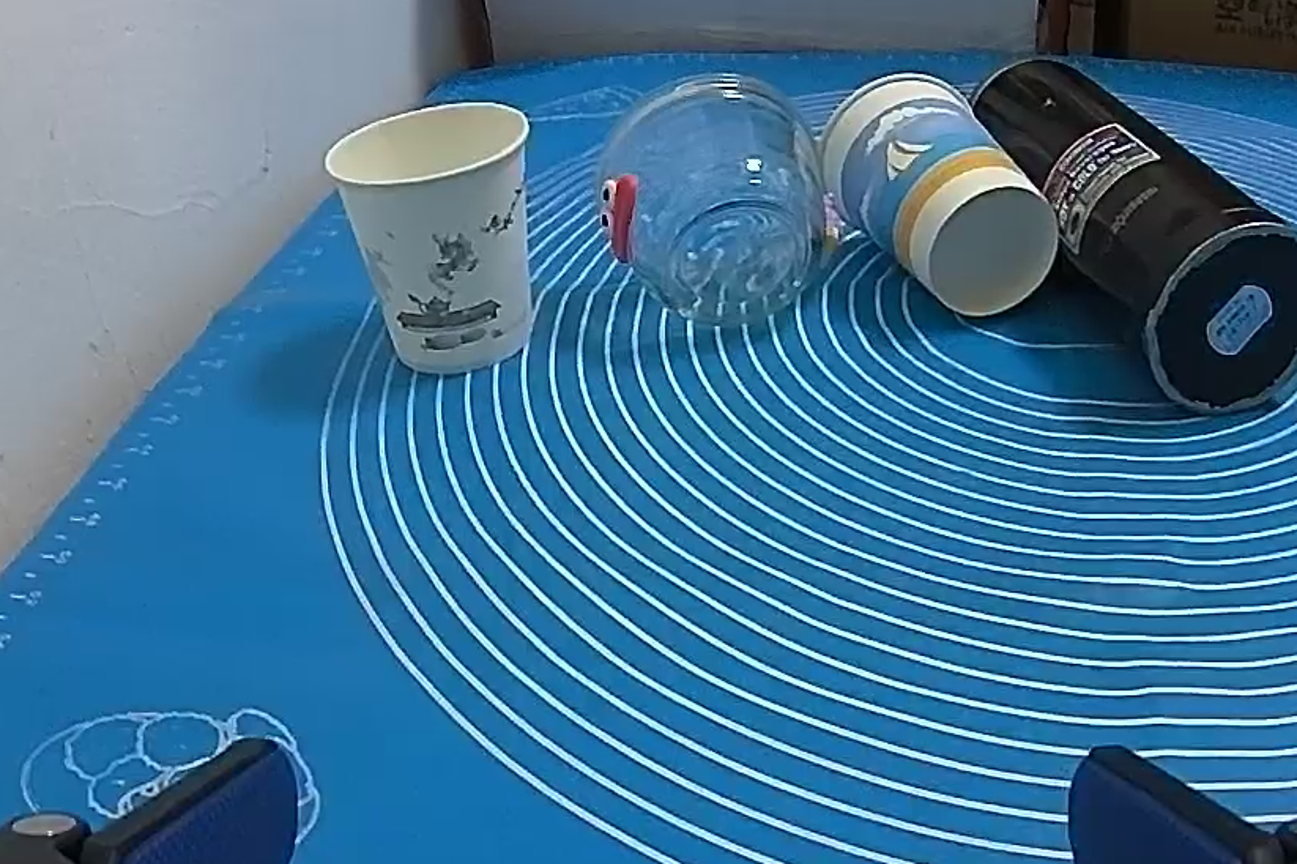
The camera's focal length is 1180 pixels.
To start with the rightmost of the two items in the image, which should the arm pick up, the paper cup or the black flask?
the black flask
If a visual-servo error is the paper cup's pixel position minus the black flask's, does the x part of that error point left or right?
left
